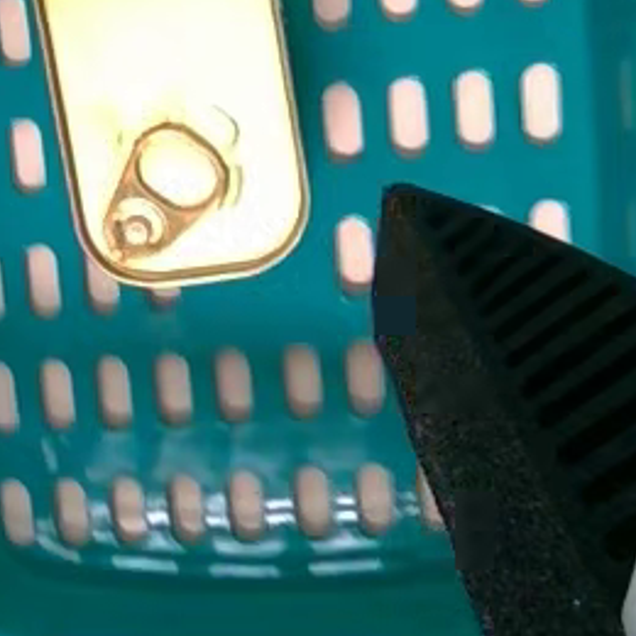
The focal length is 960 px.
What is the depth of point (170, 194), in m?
0.23
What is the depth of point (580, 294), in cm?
10.5
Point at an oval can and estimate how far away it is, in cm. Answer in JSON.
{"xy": [170, 20], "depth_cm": 22.6}
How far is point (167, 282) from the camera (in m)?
0.23
